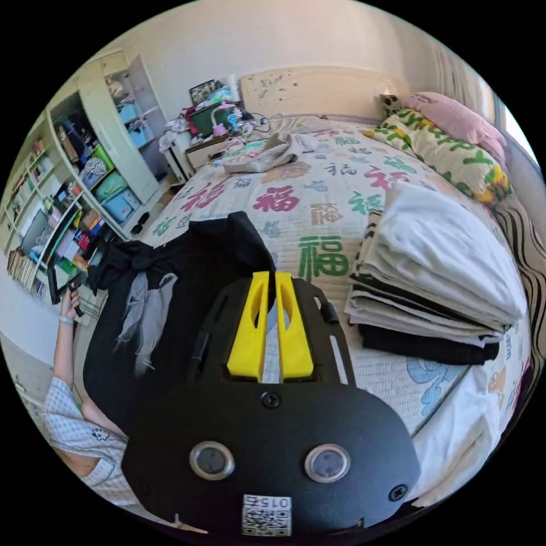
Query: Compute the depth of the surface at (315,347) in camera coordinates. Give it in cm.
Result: It's 6.7 centimetres away.
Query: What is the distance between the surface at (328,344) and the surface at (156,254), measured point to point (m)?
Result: My estimate is 0.493 metres.
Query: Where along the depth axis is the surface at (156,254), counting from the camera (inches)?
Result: Somewhere near 15.2 inches.
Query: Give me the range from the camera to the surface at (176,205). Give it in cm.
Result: 58.5 centimetres from the camera.
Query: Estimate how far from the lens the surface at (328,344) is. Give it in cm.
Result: Maybe 6.7 centimetres.
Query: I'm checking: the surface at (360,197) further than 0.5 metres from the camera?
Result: Nope.
